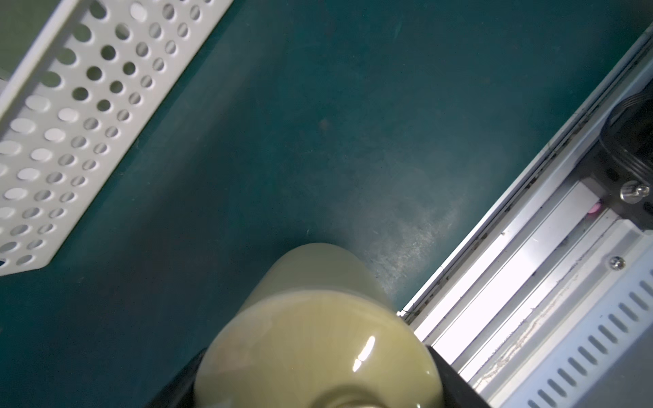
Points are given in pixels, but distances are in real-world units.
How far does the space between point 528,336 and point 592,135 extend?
152 millimetres

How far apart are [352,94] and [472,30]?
10.3 cm

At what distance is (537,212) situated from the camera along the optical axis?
17.9cm

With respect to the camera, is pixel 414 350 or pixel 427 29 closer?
pixel 414 350

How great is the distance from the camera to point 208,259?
193mm

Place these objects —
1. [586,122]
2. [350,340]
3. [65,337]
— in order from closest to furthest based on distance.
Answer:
1. [350,340]
2. [586,122]
3. [65,337]

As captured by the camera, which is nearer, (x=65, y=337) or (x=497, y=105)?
(x=497, y=105)

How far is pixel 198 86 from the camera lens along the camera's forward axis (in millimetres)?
189

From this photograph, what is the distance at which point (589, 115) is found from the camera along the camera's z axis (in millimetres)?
175

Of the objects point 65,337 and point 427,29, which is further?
point 65,337

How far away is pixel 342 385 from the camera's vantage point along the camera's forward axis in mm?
62

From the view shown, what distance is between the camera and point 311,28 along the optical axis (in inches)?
7.24

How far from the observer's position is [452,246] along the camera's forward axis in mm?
184

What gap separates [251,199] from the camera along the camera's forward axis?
190mm

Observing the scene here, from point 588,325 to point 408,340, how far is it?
8.59 inches

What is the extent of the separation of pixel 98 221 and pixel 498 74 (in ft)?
1.14

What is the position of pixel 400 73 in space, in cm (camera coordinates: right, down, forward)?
(6.2, -10.9, 18.2)

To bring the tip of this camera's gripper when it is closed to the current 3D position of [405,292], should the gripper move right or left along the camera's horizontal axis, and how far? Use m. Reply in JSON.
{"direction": "right", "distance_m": 0.067}

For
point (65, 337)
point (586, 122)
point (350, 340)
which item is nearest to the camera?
point (350, 340)

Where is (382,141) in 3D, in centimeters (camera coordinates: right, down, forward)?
(4.8, -5.8, 18.4)

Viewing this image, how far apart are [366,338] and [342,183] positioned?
135mm

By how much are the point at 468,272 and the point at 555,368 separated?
9.7 centimetres

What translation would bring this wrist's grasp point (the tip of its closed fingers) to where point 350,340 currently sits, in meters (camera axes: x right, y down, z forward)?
(0.007, -0.019, -0.031)

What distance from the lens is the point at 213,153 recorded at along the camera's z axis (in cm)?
19.1

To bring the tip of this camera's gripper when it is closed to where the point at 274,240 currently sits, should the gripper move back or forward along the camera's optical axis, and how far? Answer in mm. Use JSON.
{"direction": "forward", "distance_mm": 95}

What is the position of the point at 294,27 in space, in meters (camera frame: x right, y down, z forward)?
(-0.024, -0.145, 0.184)

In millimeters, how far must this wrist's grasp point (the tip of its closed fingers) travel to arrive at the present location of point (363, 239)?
103
